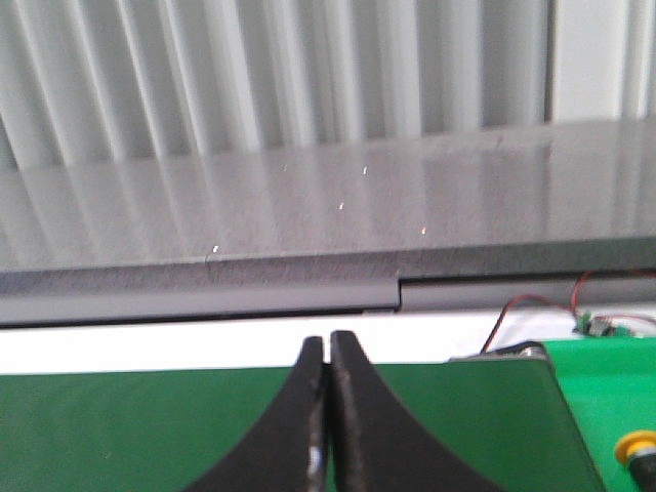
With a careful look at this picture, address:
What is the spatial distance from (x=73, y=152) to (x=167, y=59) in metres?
0.316

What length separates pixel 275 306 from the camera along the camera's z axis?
0.646m

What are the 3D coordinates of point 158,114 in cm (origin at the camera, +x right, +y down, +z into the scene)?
(-36.0, -26.0, 109.9)

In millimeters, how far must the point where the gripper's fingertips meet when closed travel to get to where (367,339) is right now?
473

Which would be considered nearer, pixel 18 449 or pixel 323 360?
pixel 323 360

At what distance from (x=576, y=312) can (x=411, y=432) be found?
569mm

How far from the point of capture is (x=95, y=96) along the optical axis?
3.631ft

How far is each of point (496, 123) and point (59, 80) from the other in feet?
3.035

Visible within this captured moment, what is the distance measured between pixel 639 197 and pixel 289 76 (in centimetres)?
65.0

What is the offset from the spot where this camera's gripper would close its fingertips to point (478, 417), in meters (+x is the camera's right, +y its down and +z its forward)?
(0.106, 0.098, 0.245)

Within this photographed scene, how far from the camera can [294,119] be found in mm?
1045

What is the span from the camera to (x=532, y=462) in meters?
0.322

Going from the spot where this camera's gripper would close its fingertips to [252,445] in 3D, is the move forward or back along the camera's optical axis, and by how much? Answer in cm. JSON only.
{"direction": "back", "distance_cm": 4.5}

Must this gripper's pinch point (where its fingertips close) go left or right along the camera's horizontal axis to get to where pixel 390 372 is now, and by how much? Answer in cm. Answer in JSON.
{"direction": "right", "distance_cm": 5.1}

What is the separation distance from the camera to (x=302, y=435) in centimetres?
7.3

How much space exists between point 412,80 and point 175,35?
1.549ft

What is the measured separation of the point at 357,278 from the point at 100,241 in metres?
0.367

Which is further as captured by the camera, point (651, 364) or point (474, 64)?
point (474, 64)

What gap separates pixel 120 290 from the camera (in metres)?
0.640

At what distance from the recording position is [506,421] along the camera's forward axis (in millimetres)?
355

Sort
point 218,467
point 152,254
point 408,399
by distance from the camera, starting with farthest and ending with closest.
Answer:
point 152,254
point 408,399
point 218,467

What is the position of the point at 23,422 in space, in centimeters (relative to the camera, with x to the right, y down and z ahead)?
(-25.0, 15.6, 42.1)

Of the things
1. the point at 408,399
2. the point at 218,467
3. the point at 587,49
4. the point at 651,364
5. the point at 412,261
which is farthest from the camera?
the point at 587,49

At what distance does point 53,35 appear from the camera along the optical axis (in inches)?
41.78

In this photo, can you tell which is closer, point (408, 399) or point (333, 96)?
point (408, 399)

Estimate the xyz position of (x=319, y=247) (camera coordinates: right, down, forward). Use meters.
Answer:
(-0.006, 0.016, 0.603)

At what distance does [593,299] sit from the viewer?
1.927 feet
